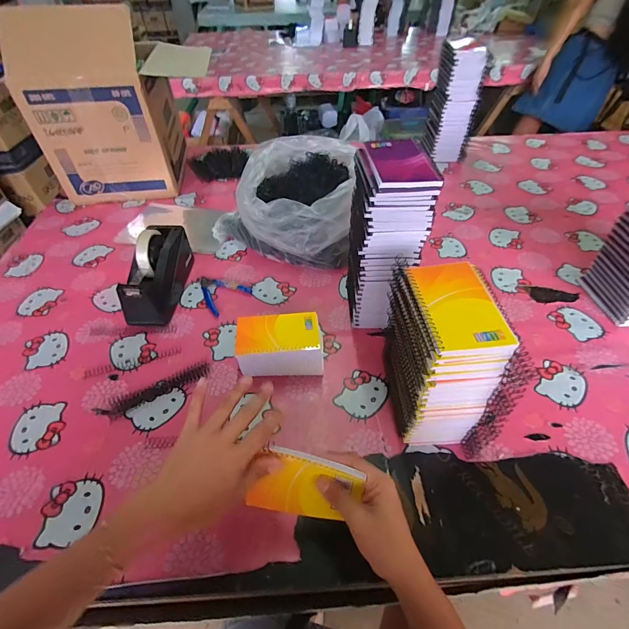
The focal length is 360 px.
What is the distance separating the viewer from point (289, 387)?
1.903 feet

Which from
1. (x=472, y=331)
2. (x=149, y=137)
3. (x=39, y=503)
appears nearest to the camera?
(x=472, y=331)

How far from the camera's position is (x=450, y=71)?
993 millimetres

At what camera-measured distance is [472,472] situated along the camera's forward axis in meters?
0.49

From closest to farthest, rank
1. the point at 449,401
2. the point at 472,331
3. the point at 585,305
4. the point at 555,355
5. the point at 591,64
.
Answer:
the point at 472,331
the point at 449,401
the point at 555,355
the point at 585,305
the point at 591,64

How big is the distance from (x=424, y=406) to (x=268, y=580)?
0.27m

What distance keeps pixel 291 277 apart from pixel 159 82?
2.325 ft

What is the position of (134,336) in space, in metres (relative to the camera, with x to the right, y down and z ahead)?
(-0.330, 0.040, 0.658)

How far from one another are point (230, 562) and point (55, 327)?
543mm

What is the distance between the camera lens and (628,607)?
42.78 inches

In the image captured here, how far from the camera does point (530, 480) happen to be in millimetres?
482

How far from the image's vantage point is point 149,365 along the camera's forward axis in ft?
2.02

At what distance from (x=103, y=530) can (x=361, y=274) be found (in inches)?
17.42

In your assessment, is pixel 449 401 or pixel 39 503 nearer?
pixel 449 401

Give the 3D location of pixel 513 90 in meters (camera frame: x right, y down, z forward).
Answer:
(1.221, -1.369, 2.206)

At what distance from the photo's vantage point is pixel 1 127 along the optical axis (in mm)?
2038

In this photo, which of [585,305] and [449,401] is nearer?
[449,401]

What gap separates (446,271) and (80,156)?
960 millimetres

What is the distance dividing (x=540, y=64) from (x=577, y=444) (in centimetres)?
231.9

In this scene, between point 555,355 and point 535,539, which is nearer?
point 535,539

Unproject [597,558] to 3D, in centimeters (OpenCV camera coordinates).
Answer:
(32.6, 28.1, 41.5)

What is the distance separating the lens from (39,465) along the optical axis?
1.660ft

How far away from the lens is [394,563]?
0.35m
